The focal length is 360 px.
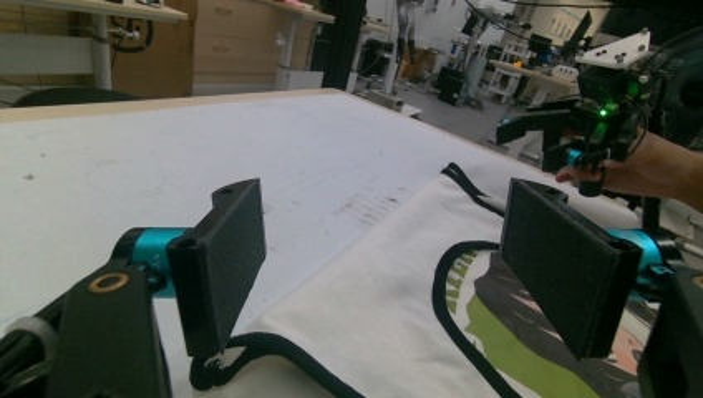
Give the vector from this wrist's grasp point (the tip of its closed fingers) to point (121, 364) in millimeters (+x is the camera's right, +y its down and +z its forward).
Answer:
(-41, 20, -64)

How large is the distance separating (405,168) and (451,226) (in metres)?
0.124

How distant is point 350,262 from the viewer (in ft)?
0.779

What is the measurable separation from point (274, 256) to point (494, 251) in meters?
0.184

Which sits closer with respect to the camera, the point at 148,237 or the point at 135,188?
the point at 148,237

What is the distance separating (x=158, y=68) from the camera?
2098mm

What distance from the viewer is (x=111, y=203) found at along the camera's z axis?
0.228 meters

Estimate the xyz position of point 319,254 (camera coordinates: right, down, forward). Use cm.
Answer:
(-2.1, 3.7, 23.8)

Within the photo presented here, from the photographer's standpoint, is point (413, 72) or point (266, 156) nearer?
point (266, 156)

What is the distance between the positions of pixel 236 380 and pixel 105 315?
10.9 cm

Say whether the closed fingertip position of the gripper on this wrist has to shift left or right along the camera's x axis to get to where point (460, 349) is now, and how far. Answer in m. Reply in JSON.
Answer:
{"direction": "right", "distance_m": 0.049}

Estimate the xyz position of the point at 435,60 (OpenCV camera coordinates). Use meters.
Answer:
(0.972, -1.613, 4.179)

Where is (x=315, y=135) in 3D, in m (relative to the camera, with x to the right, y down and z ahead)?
(-0.044, -0.078, 0.443)

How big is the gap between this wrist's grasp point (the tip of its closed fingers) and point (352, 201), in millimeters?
205

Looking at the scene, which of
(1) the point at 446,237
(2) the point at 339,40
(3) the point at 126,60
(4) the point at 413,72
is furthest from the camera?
(4) the point at 413,72

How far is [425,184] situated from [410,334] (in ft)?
0.729

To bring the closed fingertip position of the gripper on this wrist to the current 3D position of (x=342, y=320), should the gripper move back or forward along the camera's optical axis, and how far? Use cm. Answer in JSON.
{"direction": "forward", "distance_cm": 8.1}

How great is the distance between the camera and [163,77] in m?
2.148

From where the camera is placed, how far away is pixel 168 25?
6.725 ft

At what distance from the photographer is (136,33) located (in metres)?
1.832

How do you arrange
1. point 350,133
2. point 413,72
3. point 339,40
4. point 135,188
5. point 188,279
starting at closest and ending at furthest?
point 188,279, point 135,188, point 350,133, point 339,40, point 413,72

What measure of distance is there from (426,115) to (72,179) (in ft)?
11.345

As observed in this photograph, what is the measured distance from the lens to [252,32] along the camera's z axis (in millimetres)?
2582

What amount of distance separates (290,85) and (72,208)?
6.998 ft

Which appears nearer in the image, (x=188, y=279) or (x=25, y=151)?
(x=188, y=279)

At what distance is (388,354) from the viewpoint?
0.180m

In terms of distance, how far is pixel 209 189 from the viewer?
27.2 centimetres
